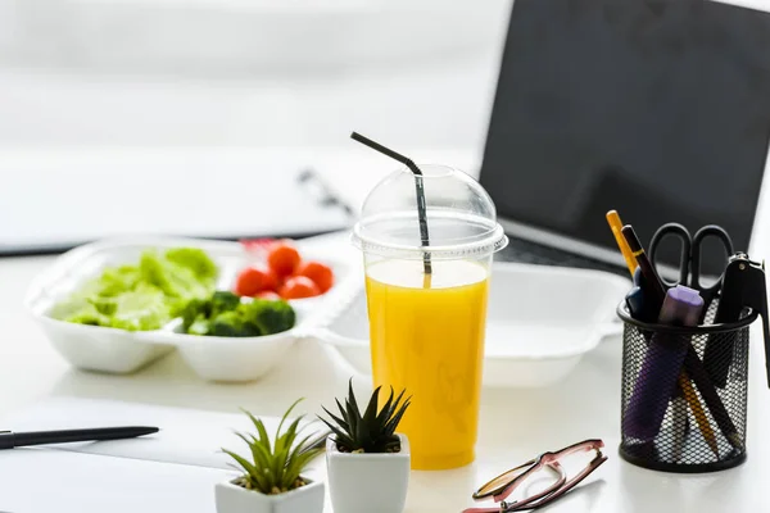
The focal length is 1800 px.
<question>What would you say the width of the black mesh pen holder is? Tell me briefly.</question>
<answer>About 0.079 m across.</answer>
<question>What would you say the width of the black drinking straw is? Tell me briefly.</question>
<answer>About 0.005 m across.</answer>
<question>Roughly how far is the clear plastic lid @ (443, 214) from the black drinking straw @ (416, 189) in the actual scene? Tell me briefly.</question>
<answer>About 0.036 m apart.</answer>
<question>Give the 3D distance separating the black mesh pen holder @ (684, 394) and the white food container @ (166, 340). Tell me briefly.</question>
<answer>Estimated: 0.372 m.</answer>
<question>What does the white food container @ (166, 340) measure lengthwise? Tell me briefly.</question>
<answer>around 0.216 m</answer>
